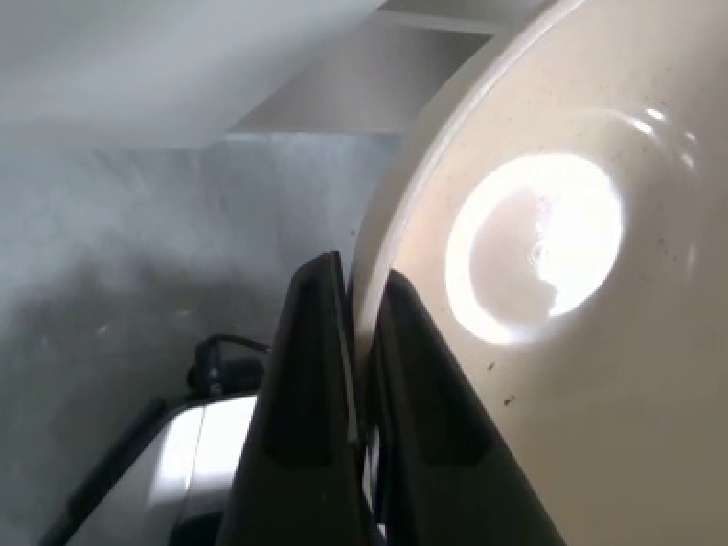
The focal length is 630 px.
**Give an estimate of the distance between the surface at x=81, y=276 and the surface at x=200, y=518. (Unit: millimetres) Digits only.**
320

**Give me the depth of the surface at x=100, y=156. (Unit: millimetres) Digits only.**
695

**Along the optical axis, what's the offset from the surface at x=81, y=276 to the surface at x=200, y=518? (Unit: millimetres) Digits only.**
-163

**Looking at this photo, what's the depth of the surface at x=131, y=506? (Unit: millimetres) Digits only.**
487

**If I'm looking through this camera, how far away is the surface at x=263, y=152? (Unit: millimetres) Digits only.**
800

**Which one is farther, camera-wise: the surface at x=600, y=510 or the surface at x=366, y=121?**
surface at x=366, y=121

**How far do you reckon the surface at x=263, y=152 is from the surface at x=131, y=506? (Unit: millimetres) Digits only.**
472

